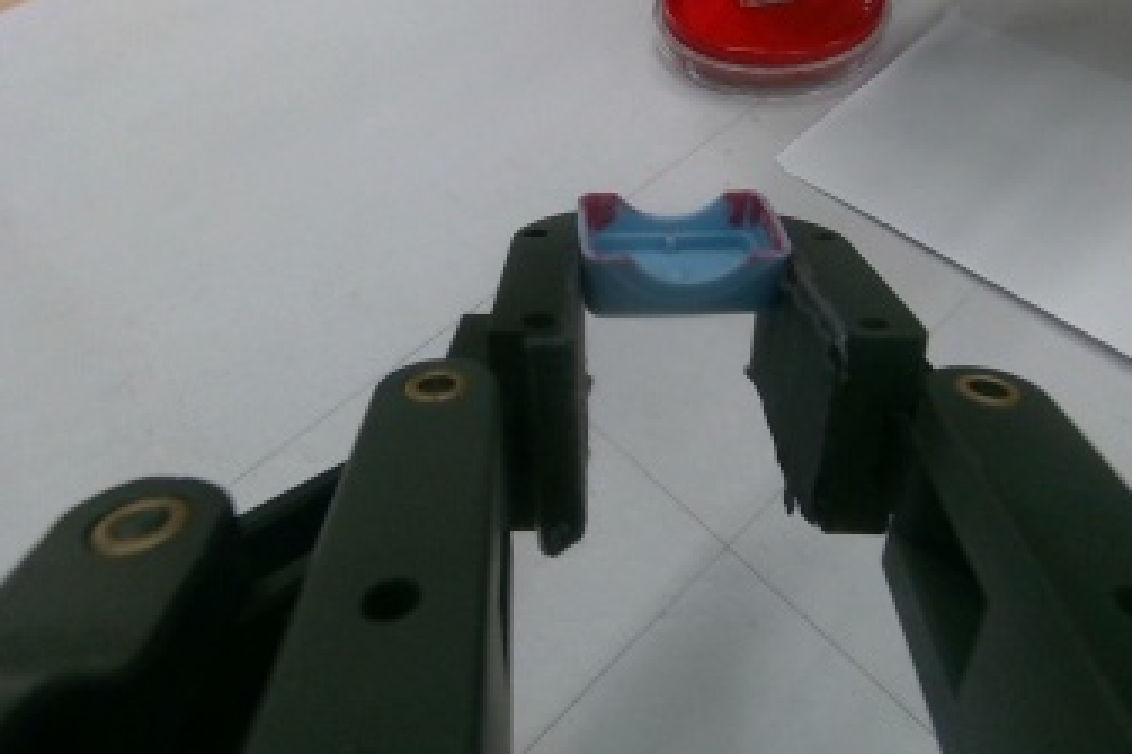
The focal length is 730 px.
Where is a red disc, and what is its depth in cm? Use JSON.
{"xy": [792, 35], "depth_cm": 23.5}
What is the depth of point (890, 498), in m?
0.089
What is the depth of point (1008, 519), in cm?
6.2
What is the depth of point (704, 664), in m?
0.136
